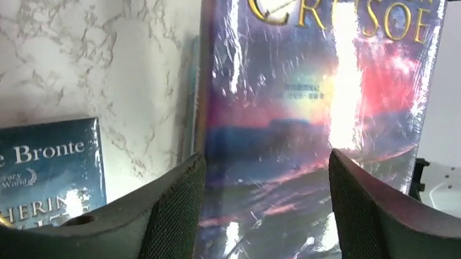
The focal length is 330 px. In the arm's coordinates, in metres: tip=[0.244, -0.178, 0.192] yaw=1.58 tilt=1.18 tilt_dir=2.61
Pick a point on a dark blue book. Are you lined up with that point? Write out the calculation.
Dark blue book: pixel (47, 165)
Going straight down, the gripper lands at: (244, 151)
Error right in the picture ≈ -0.036 m
Error up in the picture ≈ -0.015 m
Picture right, in the arm's axes = (cos(yaw), sin(yaw)) = (cos(1.58), sin(1.58)) = (-0.009, 1.000)
Picture up, in the arm's axes = (-sin(yaw), cos(yaw)) = (-1.000, -0.009)
Move = error right × picture right + error up × picture up = -0.036 × (-0.009, 1.000) + (-0.015) × (-1.000, -0.009) = (0.015, -0.036) m
Goal = tip + move = (0.244, -0.178) + (0.015, -0.036) = (0.259, -0.214) m
Distance to move = √(0.015² + (-0.036)²) = 0.039 m
Lined up (within 0.02 m)? 0.039 ≥ 0.02, so no
